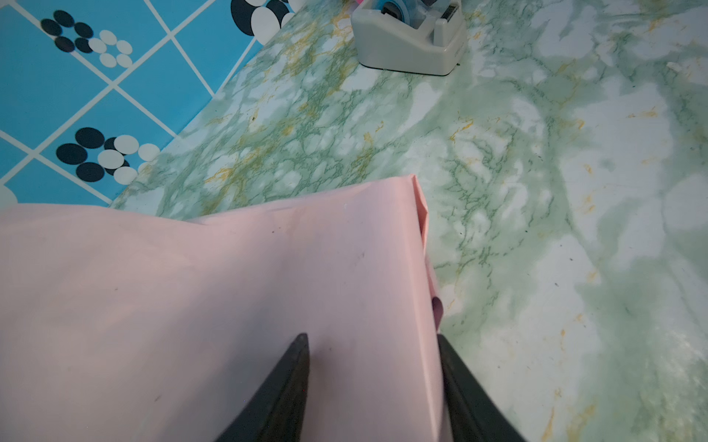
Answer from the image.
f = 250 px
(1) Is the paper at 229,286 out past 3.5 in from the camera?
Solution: Yes
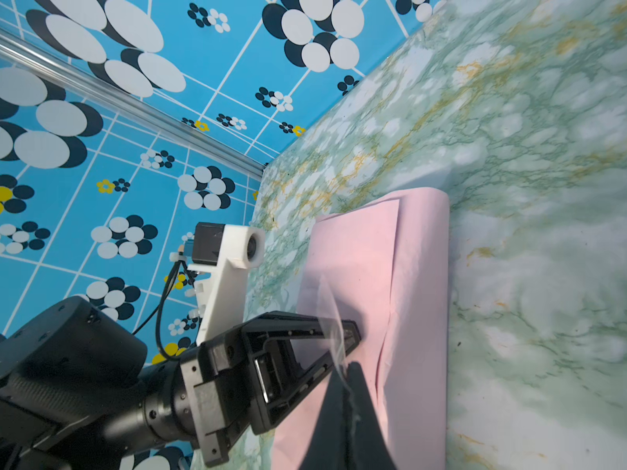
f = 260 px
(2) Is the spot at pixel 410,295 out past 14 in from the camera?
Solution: No
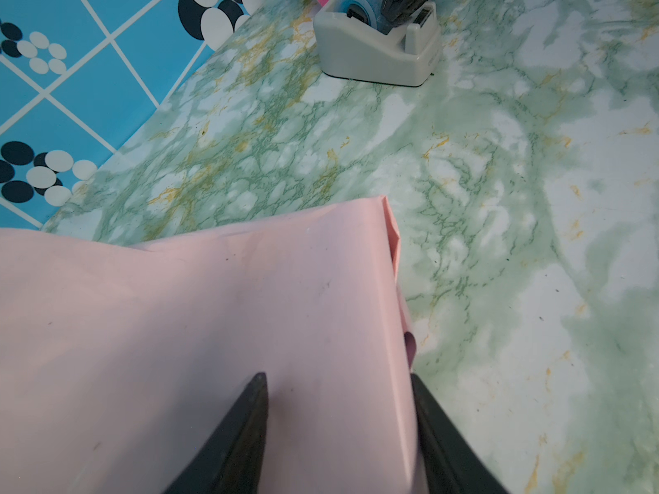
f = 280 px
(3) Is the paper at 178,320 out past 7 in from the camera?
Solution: No
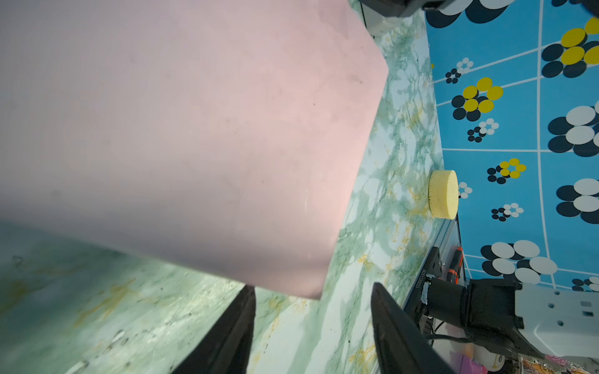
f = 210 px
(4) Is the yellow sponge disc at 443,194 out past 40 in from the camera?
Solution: No
